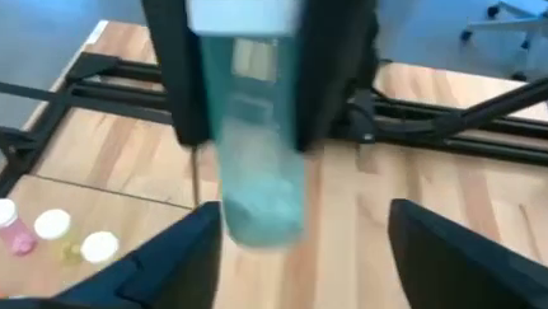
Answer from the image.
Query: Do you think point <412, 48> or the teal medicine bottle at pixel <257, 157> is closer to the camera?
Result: teal medicine bottle at pixel <257, 157>
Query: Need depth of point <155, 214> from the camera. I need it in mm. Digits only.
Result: 430
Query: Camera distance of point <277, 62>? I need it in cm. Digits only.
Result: 8
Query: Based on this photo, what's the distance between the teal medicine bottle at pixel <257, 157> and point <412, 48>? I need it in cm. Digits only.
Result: 224
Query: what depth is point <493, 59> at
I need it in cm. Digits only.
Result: 213
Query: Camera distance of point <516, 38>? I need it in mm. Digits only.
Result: 2263
